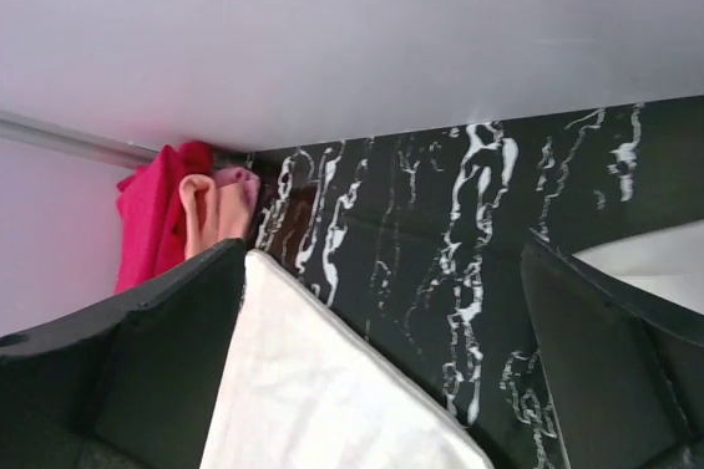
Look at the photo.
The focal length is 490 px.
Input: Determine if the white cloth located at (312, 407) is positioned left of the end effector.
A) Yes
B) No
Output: A) Yes
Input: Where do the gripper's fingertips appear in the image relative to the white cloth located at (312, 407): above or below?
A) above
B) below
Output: A) above
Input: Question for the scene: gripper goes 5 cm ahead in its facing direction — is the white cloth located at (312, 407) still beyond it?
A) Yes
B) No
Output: B) No
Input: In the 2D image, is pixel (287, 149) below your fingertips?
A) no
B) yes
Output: A) no
